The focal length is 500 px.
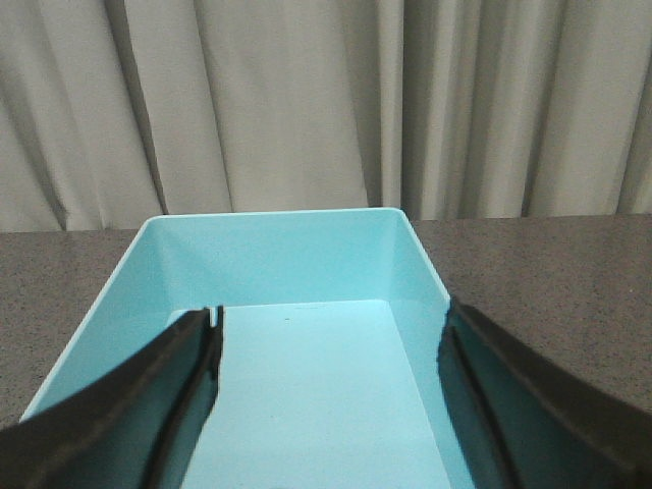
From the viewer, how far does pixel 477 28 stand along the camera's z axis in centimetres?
61.6

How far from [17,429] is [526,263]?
592mm

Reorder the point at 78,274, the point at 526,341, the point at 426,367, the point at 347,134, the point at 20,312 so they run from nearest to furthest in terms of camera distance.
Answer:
1. the point at 426,367
2. the point at 526,341
3. the point at 20,312
4. the point at 78,274
5. the point at 347,134

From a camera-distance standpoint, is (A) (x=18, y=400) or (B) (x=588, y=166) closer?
(A) (x=18, y=400)

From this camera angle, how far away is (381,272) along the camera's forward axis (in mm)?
495

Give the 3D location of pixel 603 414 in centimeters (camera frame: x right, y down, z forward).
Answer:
(3.8, 2.7, 7.0)

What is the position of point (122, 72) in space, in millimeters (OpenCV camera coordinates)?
(-240, -175, 591)

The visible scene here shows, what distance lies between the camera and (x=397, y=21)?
0.58m

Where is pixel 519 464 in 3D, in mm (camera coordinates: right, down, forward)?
(31, 39, 81)

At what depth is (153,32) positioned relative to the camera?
556mm

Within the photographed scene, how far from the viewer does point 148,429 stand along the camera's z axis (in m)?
0.08

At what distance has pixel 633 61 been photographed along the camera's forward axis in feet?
2.03

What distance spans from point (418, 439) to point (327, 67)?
1.382ft

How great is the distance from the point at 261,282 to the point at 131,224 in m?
0.28

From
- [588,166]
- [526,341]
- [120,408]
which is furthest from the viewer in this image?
[588,166]

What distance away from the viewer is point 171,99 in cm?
58.8

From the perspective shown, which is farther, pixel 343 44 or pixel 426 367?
pixel 343 44

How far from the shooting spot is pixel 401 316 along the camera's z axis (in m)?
0.45

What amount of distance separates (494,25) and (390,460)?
527 millimetres

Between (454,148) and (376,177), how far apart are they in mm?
114

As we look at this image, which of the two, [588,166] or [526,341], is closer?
[526,341]

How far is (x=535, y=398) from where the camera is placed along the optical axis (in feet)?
0.25

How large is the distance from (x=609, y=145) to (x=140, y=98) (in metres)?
0.60
